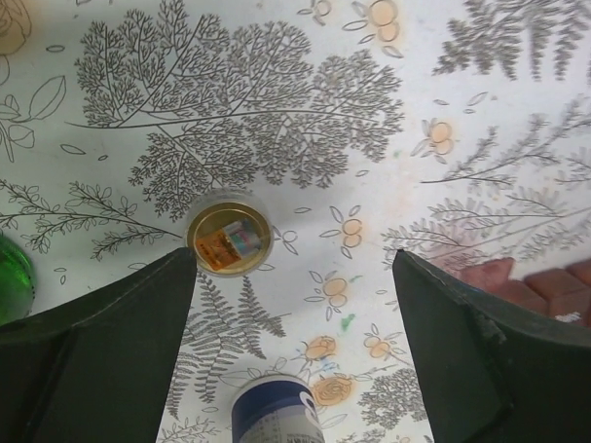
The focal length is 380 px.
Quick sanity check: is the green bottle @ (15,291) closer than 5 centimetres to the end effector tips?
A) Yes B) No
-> B)
